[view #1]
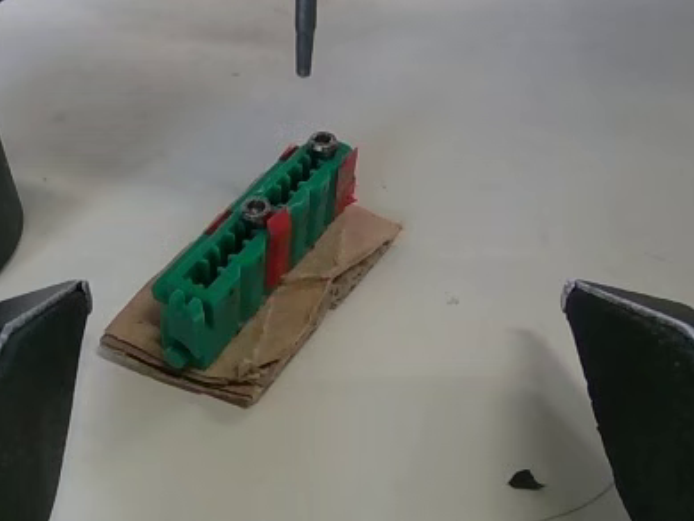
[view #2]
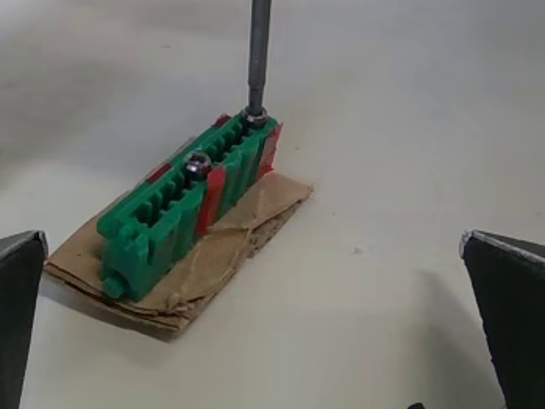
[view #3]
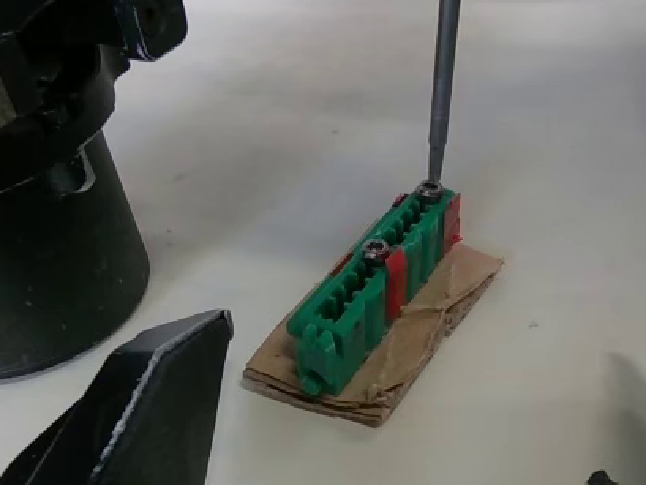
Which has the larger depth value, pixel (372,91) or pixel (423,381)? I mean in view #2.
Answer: pixel (372,91)
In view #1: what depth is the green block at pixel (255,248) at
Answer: 10.5 centimetres
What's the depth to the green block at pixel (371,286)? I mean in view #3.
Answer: 10.7 centimetres
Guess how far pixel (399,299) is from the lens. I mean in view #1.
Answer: 12.2 centimetres
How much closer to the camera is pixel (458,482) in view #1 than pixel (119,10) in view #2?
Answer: 8.7 centimetres
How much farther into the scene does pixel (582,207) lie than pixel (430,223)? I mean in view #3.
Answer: 2.3 centimetres
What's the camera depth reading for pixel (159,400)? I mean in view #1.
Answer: 10.3 centimetres
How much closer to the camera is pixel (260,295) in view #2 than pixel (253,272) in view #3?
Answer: 2.5 centimetres
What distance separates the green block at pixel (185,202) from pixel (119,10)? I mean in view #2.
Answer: 10.4 centimetres
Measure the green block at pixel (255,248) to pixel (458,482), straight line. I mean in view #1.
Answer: 4.4 centimetres
